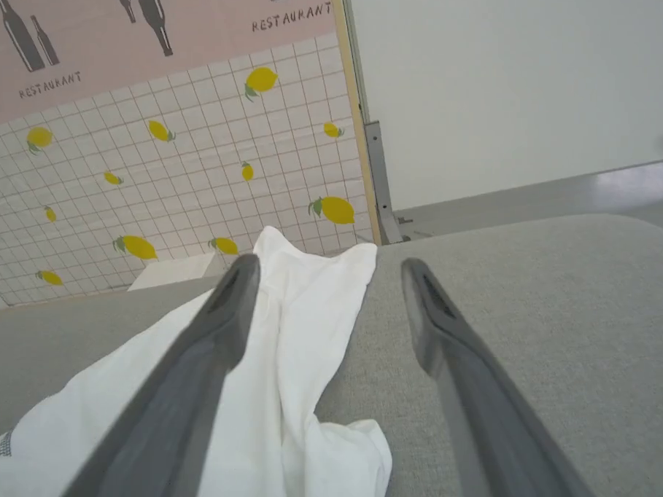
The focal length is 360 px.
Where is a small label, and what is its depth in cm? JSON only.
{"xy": [270, 22], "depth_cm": 76.1}
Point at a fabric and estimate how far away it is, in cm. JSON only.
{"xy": [279, 454], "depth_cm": 22.7}
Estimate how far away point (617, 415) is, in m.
0.22
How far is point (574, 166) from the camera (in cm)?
105.4
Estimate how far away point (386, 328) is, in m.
0.32
